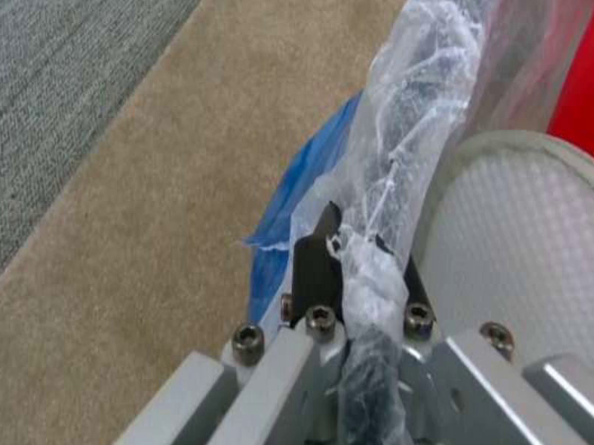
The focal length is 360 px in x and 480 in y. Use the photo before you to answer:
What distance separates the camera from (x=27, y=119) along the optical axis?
16.10 inches

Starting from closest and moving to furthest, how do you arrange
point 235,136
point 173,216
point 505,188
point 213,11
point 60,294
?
point 505,188 < point 60,294 < point 173,216 < point 235,136 < point 213,11

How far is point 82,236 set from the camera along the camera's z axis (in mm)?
373

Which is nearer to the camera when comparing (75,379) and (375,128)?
(375,128)

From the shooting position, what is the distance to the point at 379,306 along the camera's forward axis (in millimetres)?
97

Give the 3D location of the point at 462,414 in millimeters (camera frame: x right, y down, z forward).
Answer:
(37, 32, 78)

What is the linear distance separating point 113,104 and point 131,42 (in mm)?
79

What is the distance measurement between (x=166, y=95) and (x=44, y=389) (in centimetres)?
27.1

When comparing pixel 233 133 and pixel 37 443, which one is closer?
pixel 37 443

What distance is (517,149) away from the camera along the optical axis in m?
0.132

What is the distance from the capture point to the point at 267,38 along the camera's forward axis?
1.725 ft

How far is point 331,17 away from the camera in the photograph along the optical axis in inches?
22.48

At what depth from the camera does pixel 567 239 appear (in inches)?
4.89

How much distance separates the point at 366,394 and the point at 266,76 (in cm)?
44.7

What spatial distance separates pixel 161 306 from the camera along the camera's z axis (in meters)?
0.364

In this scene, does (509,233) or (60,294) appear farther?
(60,294)

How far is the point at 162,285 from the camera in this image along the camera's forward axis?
371 mm

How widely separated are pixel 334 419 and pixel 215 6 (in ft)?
1.726

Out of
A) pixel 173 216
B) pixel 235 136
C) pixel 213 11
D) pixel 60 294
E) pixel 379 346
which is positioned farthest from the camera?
pixel 213 11

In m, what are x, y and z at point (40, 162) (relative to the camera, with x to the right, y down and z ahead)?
(-0.272, -0.048, 0.395)

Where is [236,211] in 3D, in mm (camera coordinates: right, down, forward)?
(-68, -10, 417)

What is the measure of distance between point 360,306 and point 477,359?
0.103 feet

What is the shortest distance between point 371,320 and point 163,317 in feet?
1.014
